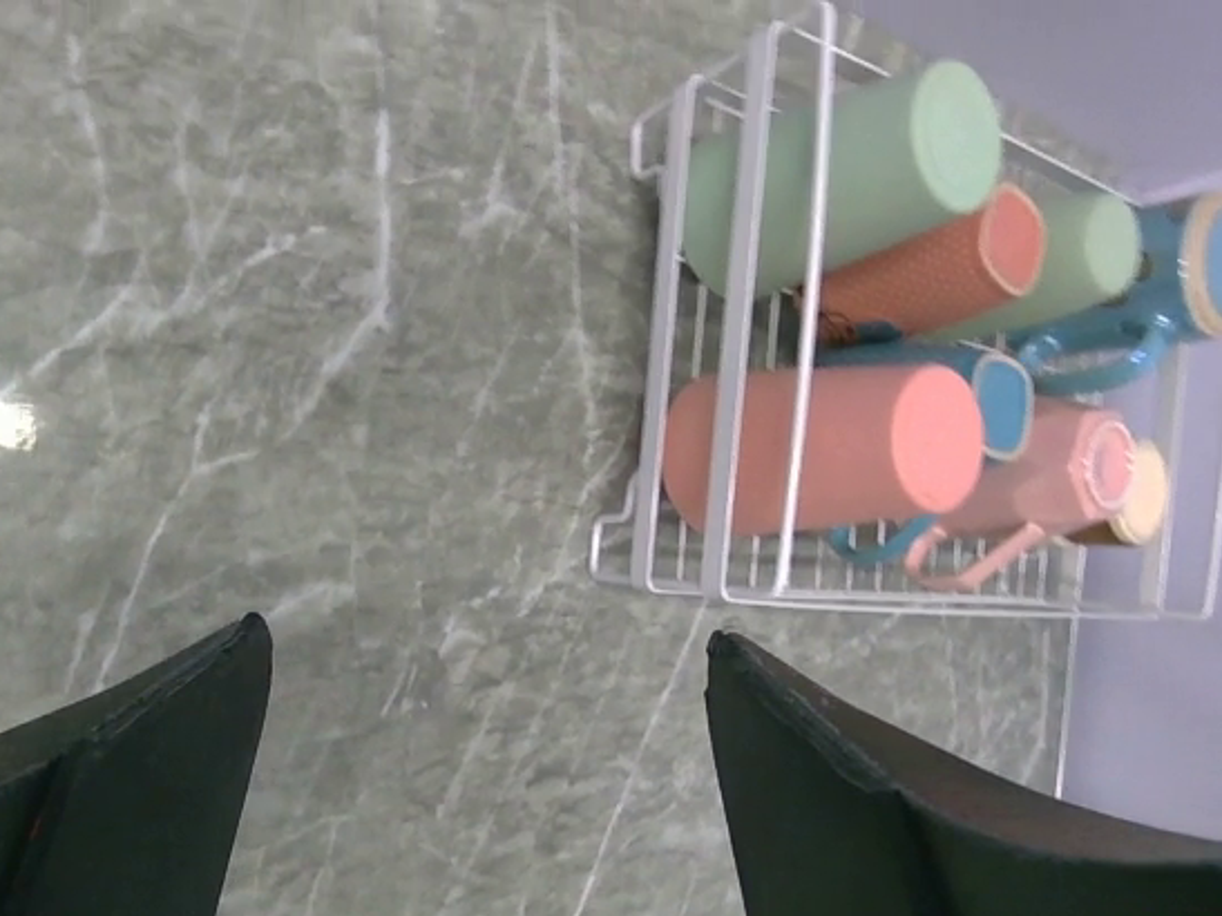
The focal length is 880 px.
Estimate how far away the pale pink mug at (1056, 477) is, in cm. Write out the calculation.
Physical size ≈ 11.9 cm
Endpoints: (960, 590), (1114, 412)
Size in the image = sqrt((1114 - 960)^2 + (590 - 412)^2) = 235 px
Depth = focal length * physical size / size in the image = 880 * 11.9 / 235 = 44.6 cm
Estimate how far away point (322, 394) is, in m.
0.40
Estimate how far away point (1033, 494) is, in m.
0.46
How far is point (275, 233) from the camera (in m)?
0.39
